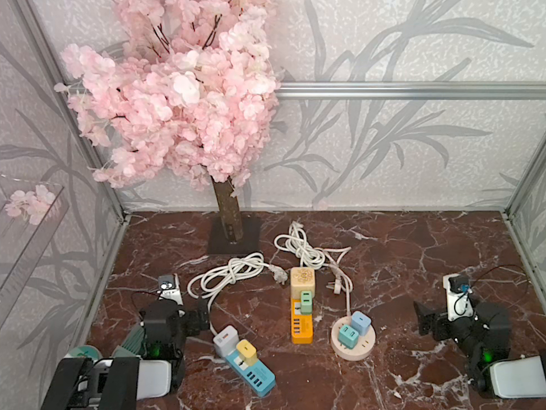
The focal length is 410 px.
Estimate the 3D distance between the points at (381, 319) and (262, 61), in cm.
63.5
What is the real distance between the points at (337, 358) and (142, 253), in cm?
60.3
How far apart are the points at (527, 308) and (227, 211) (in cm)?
79.0
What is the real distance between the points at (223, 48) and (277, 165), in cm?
49.9
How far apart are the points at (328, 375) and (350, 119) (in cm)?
62.6
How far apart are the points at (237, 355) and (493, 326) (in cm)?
51.4
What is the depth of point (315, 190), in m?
1.222
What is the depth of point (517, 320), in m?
1.003
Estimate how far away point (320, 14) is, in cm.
85.9
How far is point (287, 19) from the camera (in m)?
0.864
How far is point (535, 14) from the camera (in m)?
0.859
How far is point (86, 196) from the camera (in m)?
1.102
